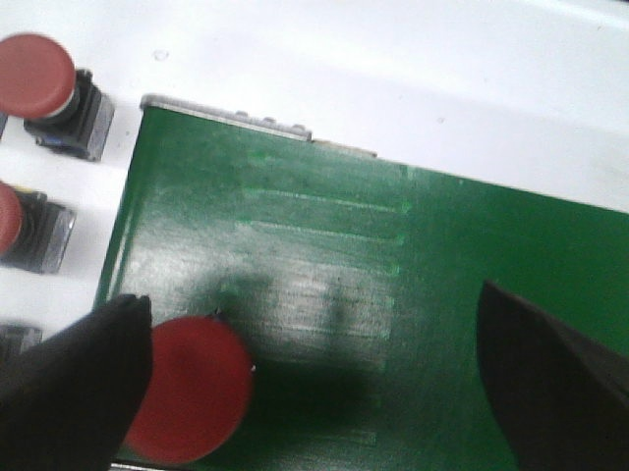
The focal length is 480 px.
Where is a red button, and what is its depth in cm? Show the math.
Position in the image: (37, 76)
Edges: (37, 34), (37, 118)
Size in pixels = 118 - 34 = 84 px
Physical size ~ 3.7 cm
Distance = focal length * physical size / size in pixels = 480 * 3.7 / 84 = 21.1 cm
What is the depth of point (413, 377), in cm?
21.9
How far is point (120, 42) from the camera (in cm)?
29.3
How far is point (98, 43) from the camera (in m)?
0.29
